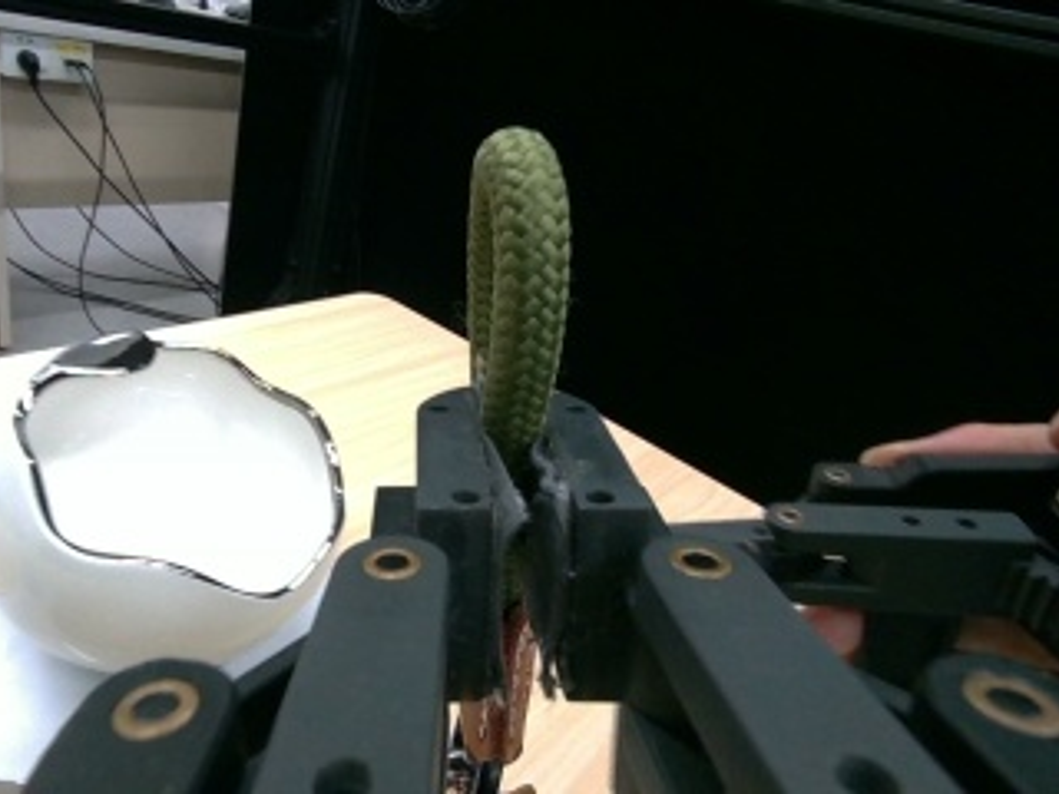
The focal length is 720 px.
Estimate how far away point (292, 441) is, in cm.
31.5
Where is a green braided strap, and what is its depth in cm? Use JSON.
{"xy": [517, 213], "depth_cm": 8.2}
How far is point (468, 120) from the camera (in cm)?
123.7
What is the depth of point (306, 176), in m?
1.42
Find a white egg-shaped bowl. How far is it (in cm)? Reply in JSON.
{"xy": [157, 504], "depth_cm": 30.6}
